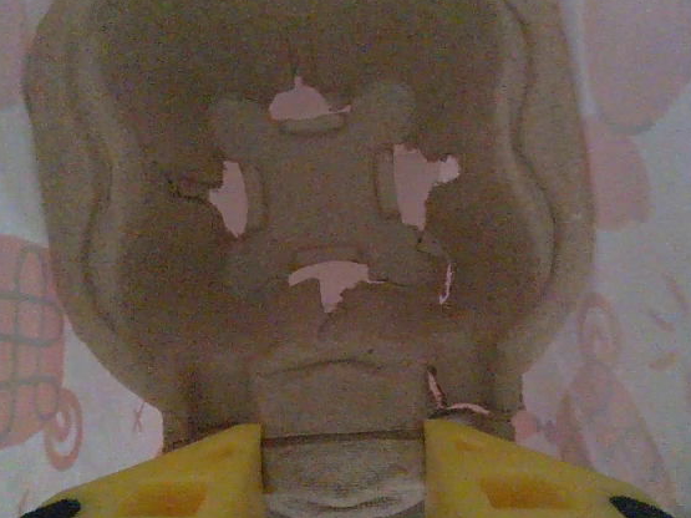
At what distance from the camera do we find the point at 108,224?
80 mm

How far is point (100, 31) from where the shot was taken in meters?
0.075

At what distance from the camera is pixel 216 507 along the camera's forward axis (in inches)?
2.44

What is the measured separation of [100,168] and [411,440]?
0.233 ft

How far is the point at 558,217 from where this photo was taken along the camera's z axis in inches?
3.28

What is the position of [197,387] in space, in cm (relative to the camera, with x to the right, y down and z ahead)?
(-2.8, 2.4, 9.0)

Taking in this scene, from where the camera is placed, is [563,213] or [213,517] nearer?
[213,517]

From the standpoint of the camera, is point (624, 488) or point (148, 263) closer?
point (624, 488)

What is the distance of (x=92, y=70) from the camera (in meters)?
0.076

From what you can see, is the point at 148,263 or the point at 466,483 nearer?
the point at 466,483

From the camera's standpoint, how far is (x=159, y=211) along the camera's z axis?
89mm

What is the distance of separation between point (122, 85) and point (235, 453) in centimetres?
6.3

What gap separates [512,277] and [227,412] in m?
0.058

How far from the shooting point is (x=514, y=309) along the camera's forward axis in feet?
0.288

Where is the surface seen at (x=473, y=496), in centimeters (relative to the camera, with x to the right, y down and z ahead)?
(1.7, 3.1, 6.4)

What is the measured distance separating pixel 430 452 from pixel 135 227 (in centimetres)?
6.3

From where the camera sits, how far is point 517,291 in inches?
3.48

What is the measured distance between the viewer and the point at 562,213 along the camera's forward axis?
0.273 ft

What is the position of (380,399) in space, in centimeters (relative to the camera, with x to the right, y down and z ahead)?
(0.6, 2.5, 8.7)

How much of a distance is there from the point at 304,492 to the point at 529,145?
0.071 meters
